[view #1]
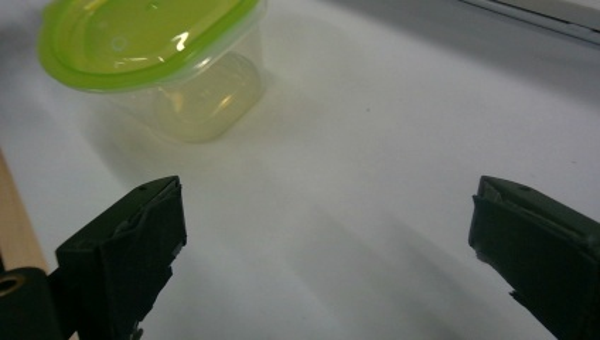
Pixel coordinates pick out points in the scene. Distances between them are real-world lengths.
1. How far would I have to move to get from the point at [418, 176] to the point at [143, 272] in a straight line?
4.6 inches.
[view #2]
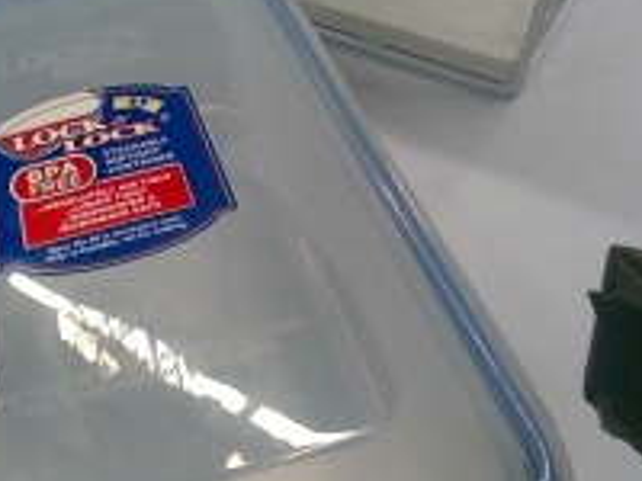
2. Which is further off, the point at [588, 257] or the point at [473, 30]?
The point at [473, 30].
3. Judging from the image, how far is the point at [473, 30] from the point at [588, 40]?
2.1 inches.
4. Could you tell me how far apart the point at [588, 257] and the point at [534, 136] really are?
2.2 inches.
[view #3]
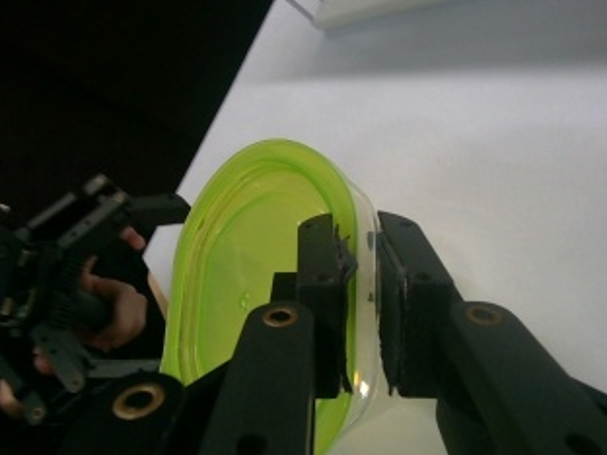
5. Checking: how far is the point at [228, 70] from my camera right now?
45.6 inches.
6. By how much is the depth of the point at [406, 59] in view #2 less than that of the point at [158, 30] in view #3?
30.6 inches.
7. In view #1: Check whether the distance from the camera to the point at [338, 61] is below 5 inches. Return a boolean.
False
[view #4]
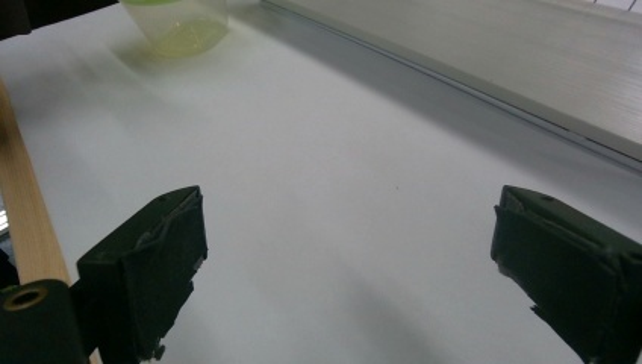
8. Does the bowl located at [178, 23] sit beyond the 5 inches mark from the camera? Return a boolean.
True
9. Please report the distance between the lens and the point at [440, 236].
6.9 inches.
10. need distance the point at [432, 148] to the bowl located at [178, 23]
9.4 inches.
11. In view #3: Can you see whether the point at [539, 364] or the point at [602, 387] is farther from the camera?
The point at [602, 387].
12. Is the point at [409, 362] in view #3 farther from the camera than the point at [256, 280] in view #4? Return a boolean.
False
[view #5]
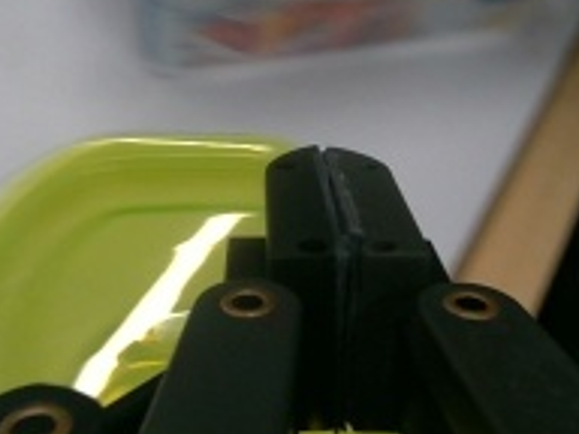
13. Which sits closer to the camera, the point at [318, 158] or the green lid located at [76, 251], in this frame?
The point at [318, 158].
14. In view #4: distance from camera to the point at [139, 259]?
2.5 inches.
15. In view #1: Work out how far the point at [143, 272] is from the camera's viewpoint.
2.7 inches.
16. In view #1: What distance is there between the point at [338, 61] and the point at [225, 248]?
4.9 inches.
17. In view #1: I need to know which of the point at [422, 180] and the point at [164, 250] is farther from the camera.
The point at [422, 180].
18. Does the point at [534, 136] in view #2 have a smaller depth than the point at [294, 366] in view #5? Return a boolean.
False
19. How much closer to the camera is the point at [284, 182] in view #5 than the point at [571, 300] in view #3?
0.8 inches.
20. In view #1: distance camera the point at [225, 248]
5.6 inches.
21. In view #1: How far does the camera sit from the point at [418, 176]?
5.6 inches.
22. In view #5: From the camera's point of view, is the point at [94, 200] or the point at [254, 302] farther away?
The point at [94, 200].
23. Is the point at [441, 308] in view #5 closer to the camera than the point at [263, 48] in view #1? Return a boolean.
True
